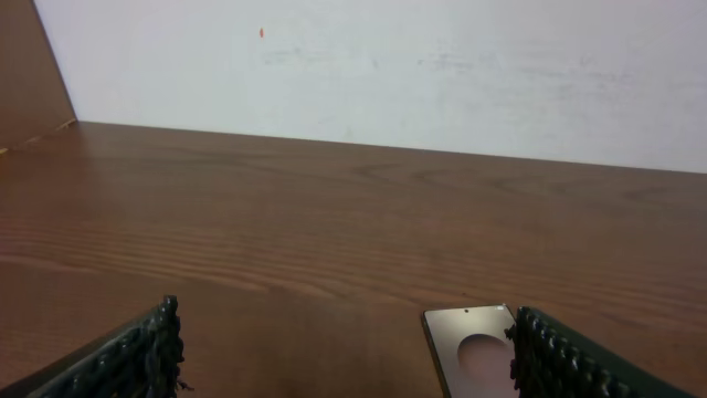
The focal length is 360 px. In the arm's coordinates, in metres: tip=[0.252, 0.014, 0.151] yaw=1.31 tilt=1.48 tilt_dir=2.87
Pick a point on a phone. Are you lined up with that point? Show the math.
Phone: pixel (470, 348)
Where the gripper would land, going straight down: below the picture
Offset right in the picture ~ 0.100 m
Offset up in the picture ~ 0.114 m
Picture right, in the arm's axes = (cos(yaw), sin(yaw)) = (cos(1.31), sin(1.31)) = (0.258, 0.966)
Picture up, in the arm's axes = (-sin(yaw), cos(yaw)) = (-0.966, 0.258)
Move = offset right * picture right + offset up * picture up = 0.100 * (0.258, 0.966) + 0.114 * (-0.966, 0.258) = (-0.084, 0.126) m
New position = tip + move = (0.252, 0.014) + (-0.084, 0.126) = (0.168, 0.140) m
Length of the move = sqrt((-0.084)**2 + 0.126**2) = 0.151 m
Lined up (within 0.02 m)? 0.151 >= 0.02, so no
